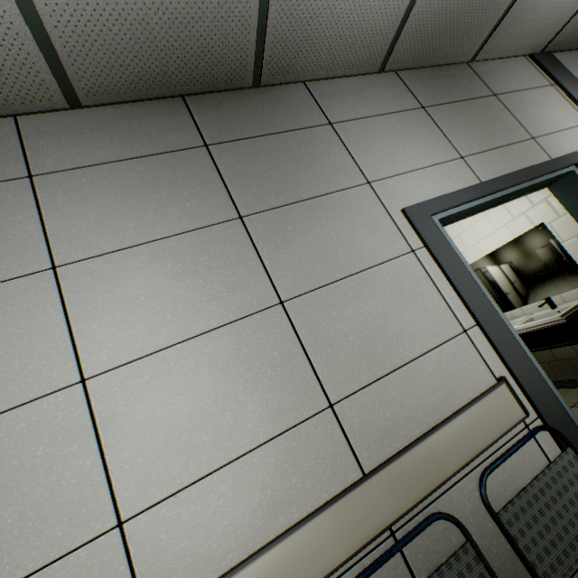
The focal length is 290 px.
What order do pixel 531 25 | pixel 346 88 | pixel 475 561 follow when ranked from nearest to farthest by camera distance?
pixel 475 561
pixel 346 88
pixel 531 25

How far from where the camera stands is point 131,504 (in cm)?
95

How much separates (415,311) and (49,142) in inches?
77.7

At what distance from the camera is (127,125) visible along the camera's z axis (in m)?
1.52

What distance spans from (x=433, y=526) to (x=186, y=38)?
94.9 inches

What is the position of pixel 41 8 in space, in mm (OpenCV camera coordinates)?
(-961, -1091, 1124)

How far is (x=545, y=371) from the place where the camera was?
379 cm

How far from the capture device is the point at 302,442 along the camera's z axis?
1.13 meters

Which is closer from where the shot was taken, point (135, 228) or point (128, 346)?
point (128, 346)

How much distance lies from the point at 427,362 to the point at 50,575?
5.04ft

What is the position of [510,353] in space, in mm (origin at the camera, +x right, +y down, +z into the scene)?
(1112, 324, 1449)

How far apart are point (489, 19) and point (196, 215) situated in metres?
2.66

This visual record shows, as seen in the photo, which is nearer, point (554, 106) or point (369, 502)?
point (369, 502)

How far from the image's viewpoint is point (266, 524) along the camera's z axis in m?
1.01

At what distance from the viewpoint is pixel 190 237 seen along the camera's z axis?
1.36 metres

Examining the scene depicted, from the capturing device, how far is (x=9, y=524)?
2.89 feet

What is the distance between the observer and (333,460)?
113cm

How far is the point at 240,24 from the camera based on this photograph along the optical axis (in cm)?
147

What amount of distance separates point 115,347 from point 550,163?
304 cm

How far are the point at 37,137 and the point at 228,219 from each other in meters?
0.99

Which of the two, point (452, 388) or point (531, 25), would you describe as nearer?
point (452, 388)

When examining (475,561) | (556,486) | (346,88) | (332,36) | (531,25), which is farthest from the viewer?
(531,25)

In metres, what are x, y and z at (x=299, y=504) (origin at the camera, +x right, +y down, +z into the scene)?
(0.04, 0.78, 1.05)
